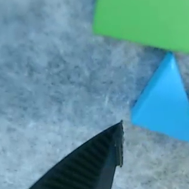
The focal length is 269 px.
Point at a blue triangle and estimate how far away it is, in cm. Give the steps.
Location: (165, 105)
Opposite edges: (131, 115), (187, 97)
Size in pixels = √((187 − 131)² + (115 − 97)²) = 59 px
Actual size ≈ 2.5 cm
Depth = focal length × actual size / size in pixels = 269 × 2.5 / 59 = 11.4 cm
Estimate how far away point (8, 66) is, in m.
0.107
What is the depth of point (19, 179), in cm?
15.5
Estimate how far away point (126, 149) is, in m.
0.136
